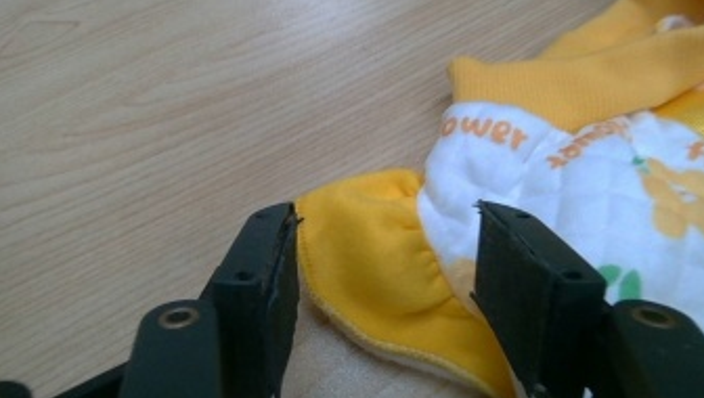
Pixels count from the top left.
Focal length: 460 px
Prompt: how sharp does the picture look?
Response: a bit soft and blurry

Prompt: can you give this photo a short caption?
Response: gripper over a yellow and white floral garment

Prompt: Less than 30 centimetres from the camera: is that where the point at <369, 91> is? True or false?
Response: true

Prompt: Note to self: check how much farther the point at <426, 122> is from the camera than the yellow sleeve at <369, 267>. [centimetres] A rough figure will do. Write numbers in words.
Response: four centimetres

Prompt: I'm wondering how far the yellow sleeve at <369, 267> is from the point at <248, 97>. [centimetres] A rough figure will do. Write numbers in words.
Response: eight centimetres

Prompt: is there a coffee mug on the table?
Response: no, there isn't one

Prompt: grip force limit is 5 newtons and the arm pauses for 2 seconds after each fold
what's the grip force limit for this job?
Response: the grip force limit is 5 newtons.

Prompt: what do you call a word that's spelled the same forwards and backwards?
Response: it's called a palindrome.

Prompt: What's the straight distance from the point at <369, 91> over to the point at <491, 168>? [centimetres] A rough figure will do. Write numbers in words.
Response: five centimetres

